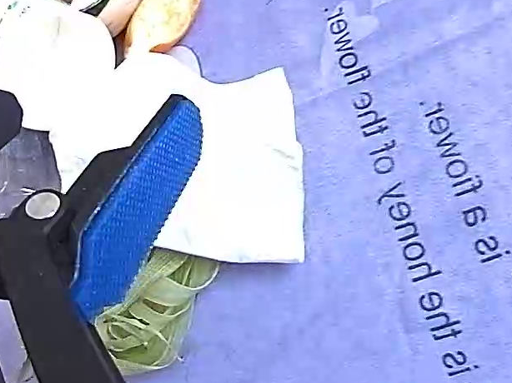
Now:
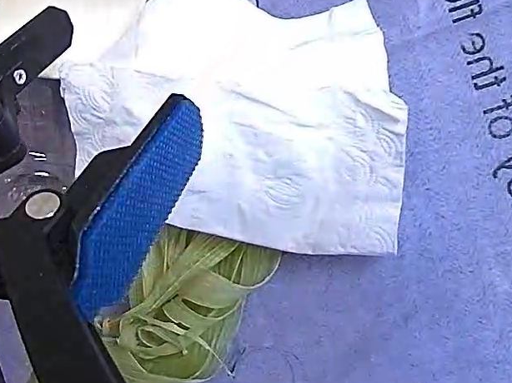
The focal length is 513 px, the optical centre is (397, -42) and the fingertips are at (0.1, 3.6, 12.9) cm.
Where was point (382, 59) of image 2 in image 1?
[292, 114]
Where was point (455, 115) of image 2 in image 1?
[349, 156]
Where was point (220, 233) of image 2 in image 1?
[174, 248]
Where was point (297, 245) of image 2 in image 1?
[230, 255]
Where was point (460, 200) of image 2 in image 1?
[353, 222]
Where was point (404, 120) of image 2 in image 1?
[309, 161]
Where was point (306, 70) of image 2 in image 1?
[235, 122]
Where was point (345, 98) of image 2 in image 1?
[265, 144]
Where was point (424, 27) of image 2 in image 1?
[325, 88]
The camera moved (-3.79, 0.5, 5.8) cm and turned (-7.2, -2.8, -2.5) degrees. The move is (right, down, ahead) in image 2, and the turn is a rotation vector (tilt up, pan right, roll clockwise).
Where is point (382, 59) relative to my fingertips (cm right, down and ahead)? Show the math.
Same point in image 1: (292, 114)
Lens distortion: too large to triangulate
Estimated depth ≈ 19.7 cm
Right of the camera = (x − centre x) × depth ÷ focal length = (382 − 397) × 19.7 ÷ 513 = -0.6 cm
Down from the camera = (y − centre y) × depth ÷ focal length = (59 − (-42)) × 19.7 ÷ 513 = 3.9 cm
Offset = (right, down, depth) − fingertips = (-0.6, 3.9, 19.7) − (0.1, 3.6, 12.9) = (-0.7, 0.3, 6.8) cm
Between the fingers? no
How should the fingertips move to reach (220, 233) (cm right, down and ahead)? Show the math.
Same point in image 1: (174, 248)
Lens distortion: too large to triangulate
Estimated depth ≈ 15.5 cm
Right of the camera ≈ -6.3 cm
Down from the camera ≈ 9.8 cm
Offset = (right, down, depth) − fingertips = (-6.3, 9.8, 15.5) − (0.1, 3.6, 12.9) = (-6.4, 6.2, 2.6) cm
Between the fingers? no
